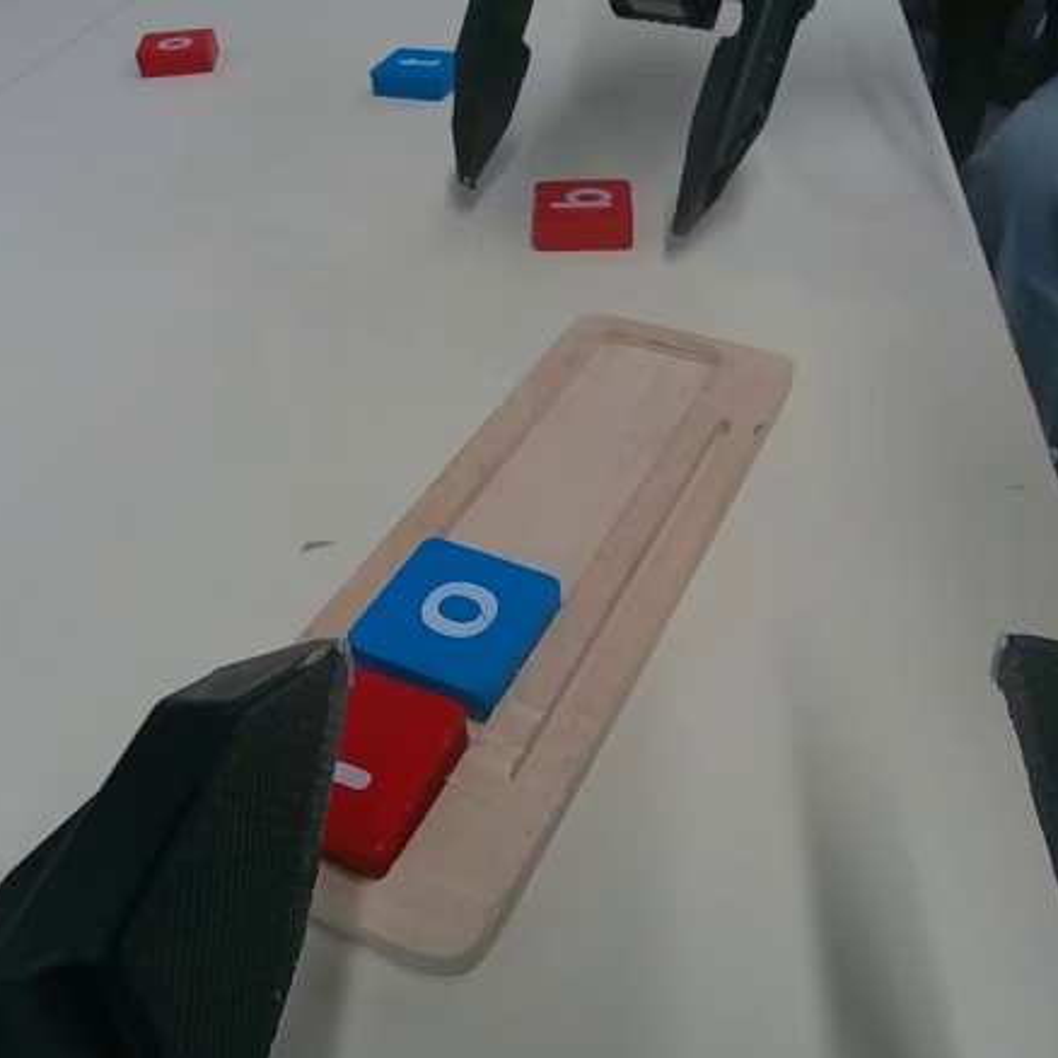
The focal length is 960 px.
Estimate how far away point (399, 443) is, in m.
0.220
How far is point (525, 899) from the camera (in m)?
0.145
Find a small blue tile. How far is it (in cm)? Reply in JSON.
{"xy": [462, 614], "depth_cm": 16.2}
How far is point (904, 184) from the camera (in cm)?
31.0
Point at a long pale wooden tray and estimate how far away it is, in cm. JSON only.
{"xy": [602, 477], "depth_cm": 20.5}
